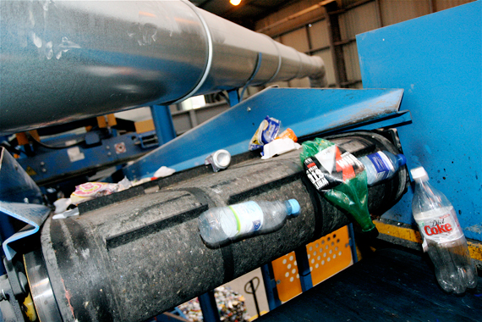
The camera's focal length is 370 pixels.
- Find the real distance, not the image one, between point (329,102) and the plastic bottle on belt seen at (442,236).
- ~45.4 cm.
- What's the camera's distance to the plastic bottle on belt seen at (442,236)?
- ~85.2 cm.
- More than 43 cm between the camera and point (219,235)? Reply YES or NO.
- YES.
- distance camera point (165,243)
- ~66.5 cm.
